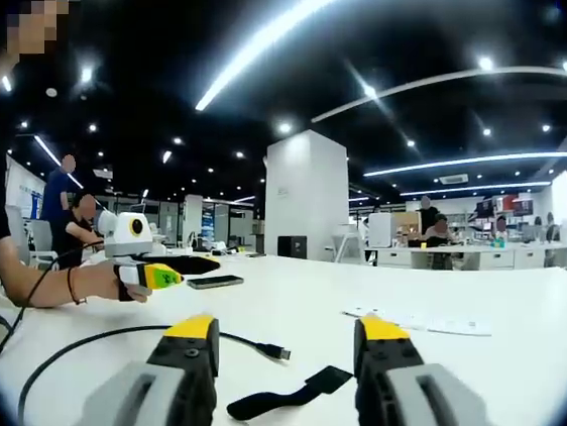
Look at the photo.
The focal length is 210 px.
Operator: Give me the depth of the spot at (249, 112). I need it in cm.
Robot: About 303.8 cm.
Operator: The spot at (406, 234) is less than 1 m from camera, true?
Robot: No.
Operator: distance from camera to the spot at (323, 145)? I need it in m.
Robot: About 3.315 m.
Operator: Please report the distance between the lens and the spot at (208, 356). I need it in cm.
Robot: About 6.6 cm.
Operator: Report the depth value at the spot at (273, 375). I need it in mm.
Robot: About 184 mm.
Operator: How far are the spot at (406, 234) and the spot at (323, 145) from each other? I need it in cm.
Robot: About 190.2 cm.
